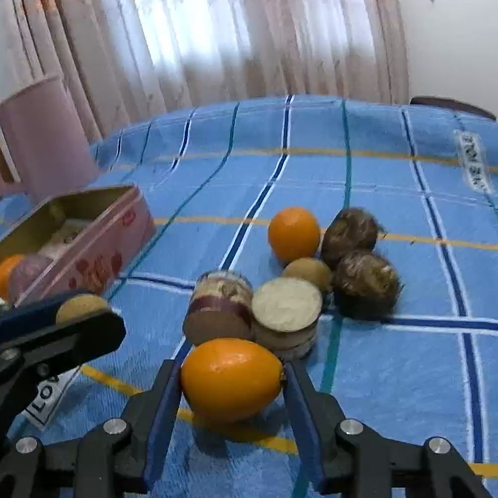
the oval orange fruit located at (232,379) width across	3.9 cm
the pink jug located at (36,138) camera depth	37.4 cm
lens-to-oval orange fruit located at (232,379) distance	10.5 cm
